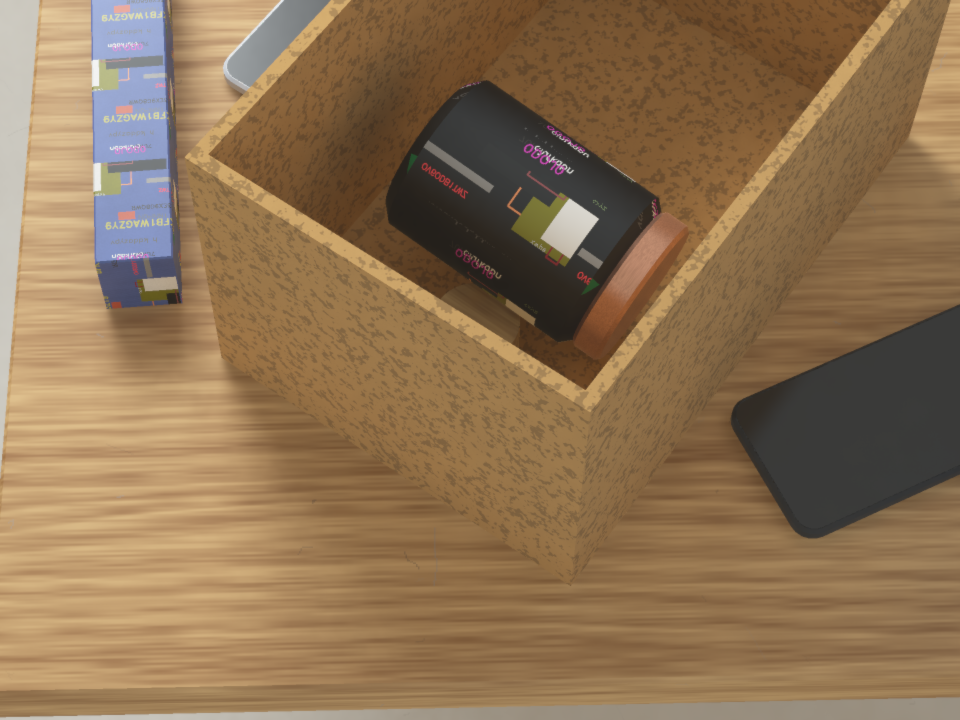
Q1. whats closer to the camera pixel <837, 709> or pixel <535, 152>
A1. Pixel <535, 152>, I think.

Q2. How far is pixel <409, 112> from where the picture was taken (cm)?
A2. About 110.5 cm from the camera.

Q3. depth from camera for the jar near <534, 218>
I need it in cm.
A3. It's about 100.4 cm away.

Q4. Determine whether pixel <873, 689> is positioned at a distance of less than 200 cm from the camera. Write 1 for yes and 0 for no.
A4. 1

